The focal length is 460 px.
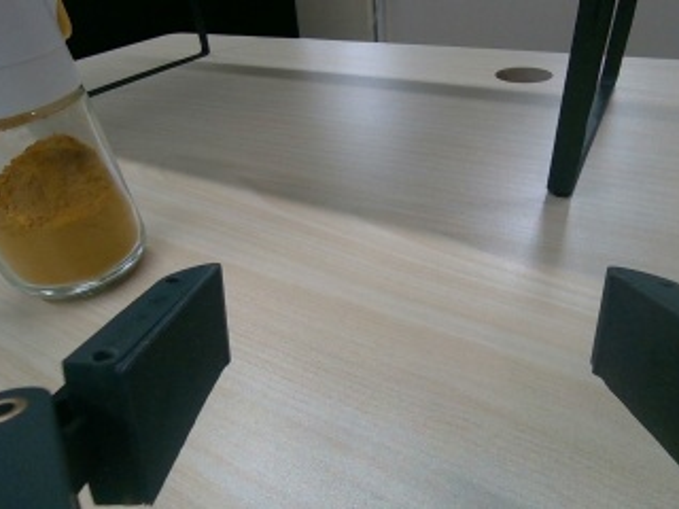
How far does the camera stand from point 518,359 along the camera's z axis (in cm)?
18.5

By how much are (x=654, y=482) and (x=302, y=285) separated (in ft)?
0.541

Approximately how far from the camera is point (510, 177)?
0.310 meters

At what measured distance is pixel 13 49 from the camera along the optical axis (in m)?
0.188

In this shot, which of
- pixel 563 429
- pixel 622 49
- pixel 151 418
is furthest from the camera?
pixel 622 49

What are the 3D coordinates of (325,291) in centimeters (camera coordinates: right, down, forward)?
(-0.7, 1.9, 23.3)

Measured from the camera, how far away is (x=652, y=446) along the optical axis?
0.491 ft

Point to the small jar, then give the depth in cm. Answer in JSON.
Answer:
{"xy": [35, 202], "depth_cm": 21.3}

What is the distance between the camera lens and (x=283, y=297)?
9.15 inches

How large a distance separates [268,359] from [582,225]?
188 millimetres

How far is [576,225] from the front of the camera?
256 mm

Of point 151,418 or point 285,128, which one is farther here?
point 285,128

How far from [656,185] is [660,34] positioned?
134.3cm

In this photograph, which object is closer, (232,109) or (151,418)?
(151,418)

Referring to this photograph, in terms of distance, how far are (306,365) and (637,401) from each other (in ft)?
0.433

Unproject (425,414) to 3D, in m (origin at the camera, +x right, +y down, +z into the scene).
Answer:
(0.032, 0.060, 0.170)

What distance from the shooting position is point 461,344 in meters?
0.195

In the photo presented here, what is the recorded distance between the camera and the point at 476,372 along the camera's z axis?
0.183 m
